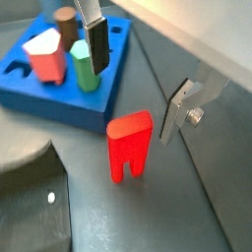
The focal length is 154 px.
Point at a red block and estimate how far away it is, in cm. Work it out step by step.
Pixel: (128, 146)
Edges: (108, 149), (149, 145)
Size in the image = √((149 - 108)² + (149 - 145)²) = 41 px
Real size ≈ 5.2 cm
Depth = focal length × real size / size in the image = 154 × 5.2 / 41 = 19.5 cm
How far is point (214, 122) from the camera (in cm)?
24.3
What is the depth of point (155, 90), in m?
0.339
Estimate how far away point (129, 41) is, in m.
0.422
